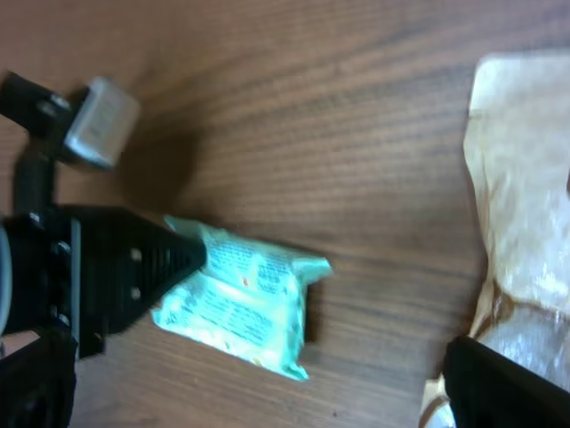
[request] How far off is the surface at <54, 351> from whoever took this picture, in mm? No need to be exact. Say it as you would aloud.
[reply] eighty-four millimetres
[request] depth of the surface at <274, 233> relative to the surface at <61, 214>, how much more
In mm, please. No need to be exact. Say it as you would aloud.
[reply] eighty millimetres
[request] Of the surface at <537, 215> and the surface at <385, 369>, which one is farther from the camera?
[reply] the surface at <385, 369>
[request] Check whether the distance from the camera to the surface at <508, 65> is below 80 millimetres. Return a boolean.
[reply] false
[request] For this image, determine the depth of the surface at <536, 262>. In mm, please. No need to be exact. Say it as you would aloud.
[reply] one hundred sixty-two millimetres
